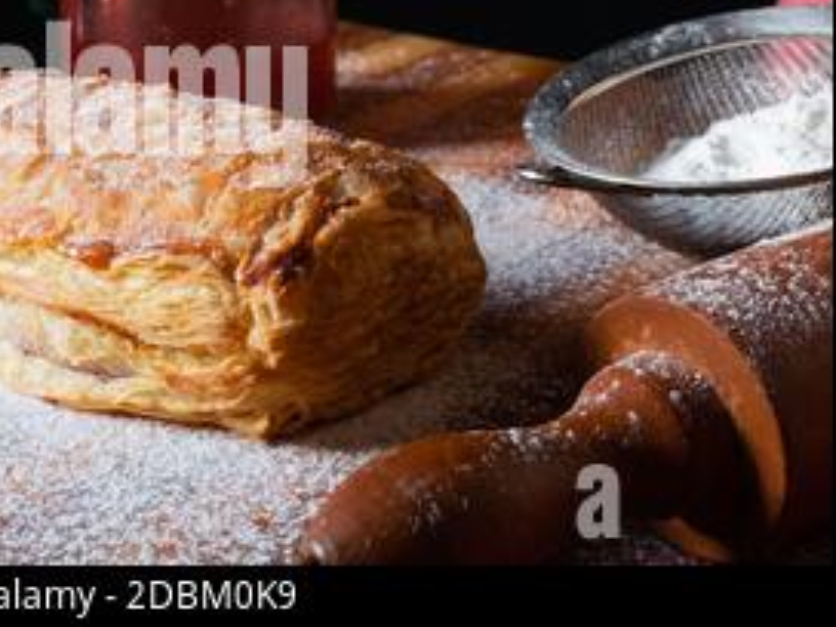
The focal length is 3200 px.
If I'm looking through this camera, how far away is the metal sieve (mm)? Its depth is about 817mm.
Does the gap between the lens and the golden baked pastry located at (152,247) exceed 1000mm? No
At what distance from the camera does pixel (520,225) appear (mm)? Depth: 802mm.
Checking: how far is the metal sieve located at (674,106) from the golden baked pastry located at (152,247) (mm)? Around 182mm.
distance camera pixel (650,253)
I need it in mm. Depth: 780mm.
What is the depth value of pixel (216,333) (mm)? Depth: 693mm.
